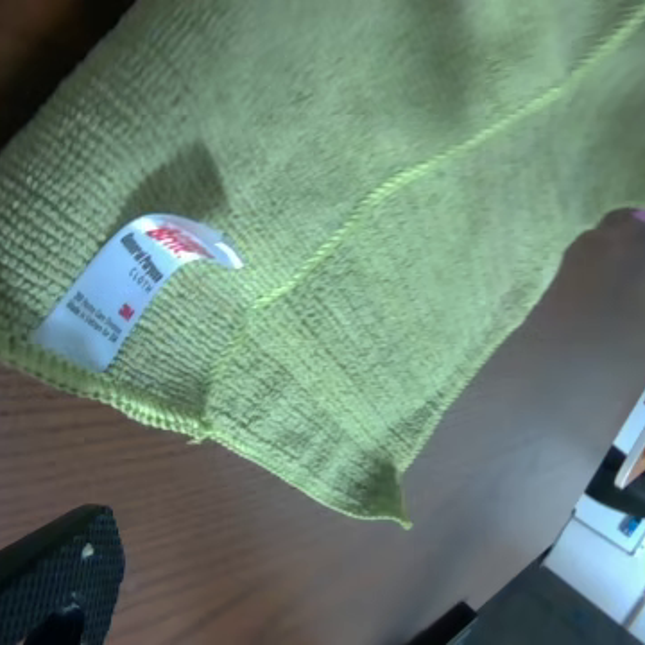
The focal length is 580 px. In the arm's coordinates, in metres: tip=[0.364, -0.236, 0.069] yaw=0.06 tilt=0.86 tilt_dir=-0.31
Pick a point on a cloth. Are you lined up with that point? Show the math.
Cloth: pixel (400, 140)
Spot straight below the gripper: (164, 349)
Error right in the picture ≈ 0.072 m
Error up in the picture ≈ 0.025 m
Picture right, in the arm's axes = (cos(yaw), sin(yaw)) = (cos(0.06), sin(0.06)) = (0.998, 0.060)
Picture up, in the arm's axes = (-sin(yaw), cos(yaw)) = (-0.060, 0.998)
Move = error right * picture right + error up * picture up = 0.072 * (0.998, 0.060) + 0.025 * (-0.060, 0.998) = (0.070, 0.029) m
Target = tip + move = (0.364, -0.236) + (0.070, 0.029) = (0.434, -0.207) m
Length of the move = sqrt(0.070^2 + 0.029^2) = 0.076 m
Lined up (within 0.02 m)? 0.076 >= 0.02, so no
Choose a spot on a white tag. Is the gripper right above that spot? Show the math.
White tag: pixel (162, 240)
Spot straight below the gripper: (164, 349)
Error right in the picture ≈ 0.004 m
Error up in the picture ≈ 0.028 m
Picture right, in the arm's axes = (cos(yaw), sin(yaw)) = (cos(0.06), sin(0.06)) = (0.998, 0.060)
Picture up, in the arm's axes = (-sin(yaw), cos(yaw)) = (-0.060, 0.998)
Move = error right * picture right + error up * picture up = 0.004 * (0.998, 0.060) + 0.028 * (-0.060, 0.998) = (0.002, 0.028) m
Target = tip + move = (0.364, -0.236) + (0.002, 0.028) = (0.366, -0.208) m
Length of the move = sqrt(0.002^2 + 0.028^2) = 0.028 m
Lined up (within 0.02 m)? 0.028 >= 0.02, so no
